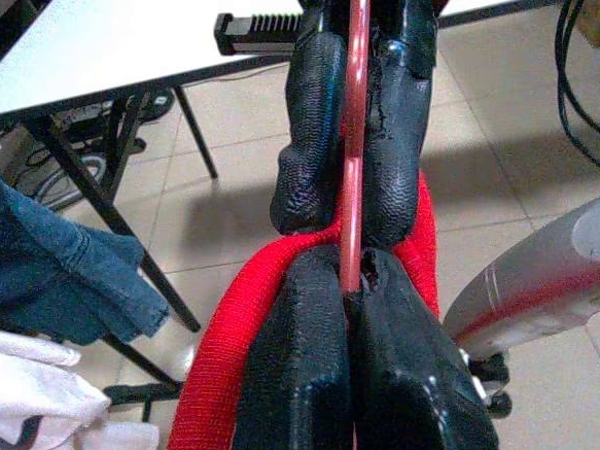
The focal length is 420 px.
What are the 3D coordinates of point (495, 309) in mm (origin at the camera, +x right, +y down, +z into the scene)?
(216, 93, 457)

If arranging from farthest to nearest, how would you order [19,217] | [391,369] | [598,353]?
[598,353], [19,217], [391,369]

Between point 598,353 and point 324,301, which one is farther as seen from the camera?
point 598,353

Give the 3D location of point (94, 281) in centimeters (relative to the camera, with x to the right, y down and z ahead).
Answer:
(-23.3, 6.5, 47.5)

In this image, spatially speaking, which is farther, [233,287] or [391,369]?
[233,287]

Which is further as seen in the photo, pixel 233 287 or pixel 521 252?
pixel 521 252

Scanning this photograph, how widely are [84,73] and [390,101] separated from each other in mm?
587

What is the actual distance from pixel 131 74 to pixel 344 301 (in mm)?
551

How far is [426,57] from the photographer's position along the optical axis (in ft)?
0.385

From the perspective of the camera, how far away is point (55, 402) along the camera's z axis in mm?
452

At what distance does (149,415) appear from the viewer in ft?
3.117

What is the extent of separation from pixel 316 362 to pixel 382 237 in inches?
1.44

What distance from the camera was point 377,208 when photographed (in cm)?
8.8

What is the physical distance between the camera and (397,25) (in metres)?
0.116

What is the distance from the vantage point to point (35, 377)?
420 mm

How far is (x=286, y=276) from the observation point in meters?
0.078

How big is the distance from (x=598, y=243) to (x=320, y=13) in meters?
0.355

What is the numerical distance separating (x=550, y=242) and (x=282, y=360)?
1.374ft

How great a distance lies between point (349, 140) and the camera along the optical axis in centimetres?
8.1

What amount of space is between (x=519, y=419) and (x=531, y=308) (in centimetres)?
50.1

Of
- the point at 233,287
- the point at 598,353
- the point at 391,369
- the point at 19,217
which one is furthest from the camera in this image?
the point at 598,353

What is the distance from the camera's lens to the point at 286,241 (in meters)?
0.092

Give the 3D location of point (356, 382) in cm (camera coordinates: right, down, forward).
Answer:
(0.9, 2.4, 6.4)
